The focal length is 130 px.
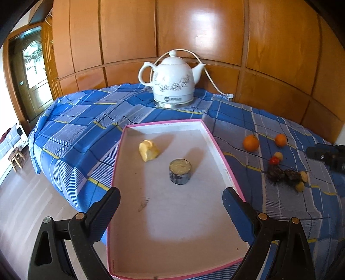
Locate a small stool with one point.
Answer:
(16, 158)

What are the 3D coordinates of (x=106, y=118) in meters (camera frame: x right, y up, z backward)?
(-0.207, 0.099, -0.376)

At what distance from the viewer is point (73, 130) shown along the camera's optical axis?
0.361 m

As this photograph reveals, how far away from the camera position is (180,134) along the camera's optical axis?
12.41 inches

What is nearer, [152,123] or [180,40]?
[152,123]

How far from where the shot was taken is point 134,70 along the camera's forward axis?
59.6 centimetres

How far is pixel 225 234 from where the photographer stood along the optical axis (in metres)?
0.149

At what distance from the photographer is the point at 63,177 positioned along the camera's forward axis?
0.226 meters

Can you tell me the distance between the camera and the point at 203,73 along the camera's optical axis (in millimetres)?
497

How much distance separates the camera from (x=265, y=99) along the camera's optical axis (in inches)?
17.76

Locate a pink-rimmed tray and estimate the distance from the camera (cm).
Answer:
[217, 148], 23.9 cm

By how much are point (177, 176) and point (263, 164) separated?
0.209m

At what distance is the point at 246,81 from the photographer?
0.443 m

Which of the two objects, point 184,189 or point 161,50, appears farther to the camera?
point 161,50

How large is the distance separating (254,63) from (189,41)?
0.941 feet

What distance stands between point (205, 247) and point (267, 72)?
62.0cm

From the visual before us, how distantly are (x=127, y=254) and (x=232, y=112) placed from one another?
0.478 meters

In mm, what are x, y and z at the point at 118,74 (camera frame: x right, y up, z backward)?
(-309, 442, -639)

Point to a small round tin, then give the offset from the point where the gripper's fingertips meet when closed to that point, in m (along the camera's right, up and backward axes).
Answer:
(180, 171), offset (0.014, 0.002, -0.072)

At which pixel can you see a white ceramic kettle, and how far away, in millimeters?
(172, 81), 373 millimeters

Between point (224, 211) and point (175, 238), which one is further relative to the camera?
point (224, 211)
